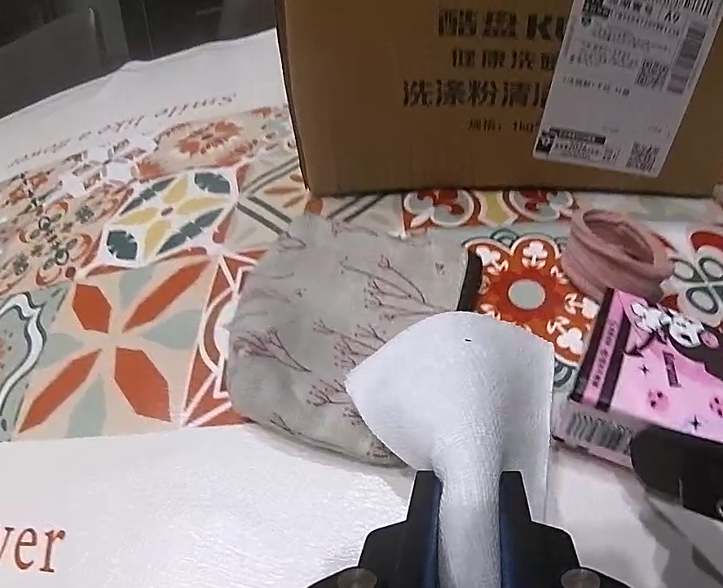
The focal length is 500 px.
depth reading for the cardboard box @ (x=515, y=75) = 8 inches.
the grey floral pouch @ (x=341, y=327) distance to camera = 7 inches.
the patterned cloth @ (x=63, y=311) camera distance = 9 inches.
true distance the point at (x=610, y=443) to the grey floral pouch @ (x=341, y=327) = 4 inches.
the white tissue @ (x=464, y=392) depth estimate = 5 inches.
